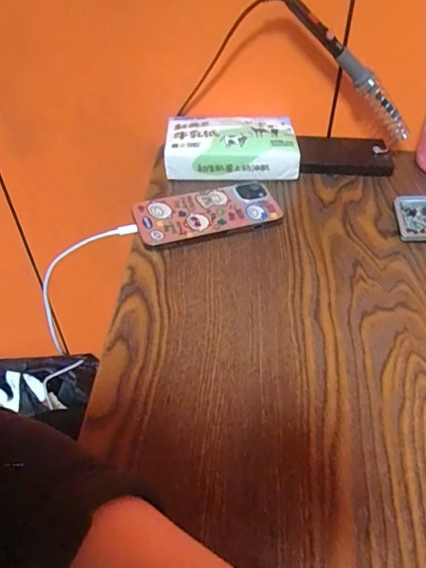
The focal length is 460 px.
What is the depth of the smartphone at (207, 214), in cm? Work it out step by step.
Edges: (137, 227), (275, 199)
Actual span across the view ≈ 14.1 cm
Span in pixels = √((275 - 137)² + (227 - 199)²) = 141 px
Distance = focal length × actual span / span in pixels = 460 × 14.1 / 141 = 46.0 cm
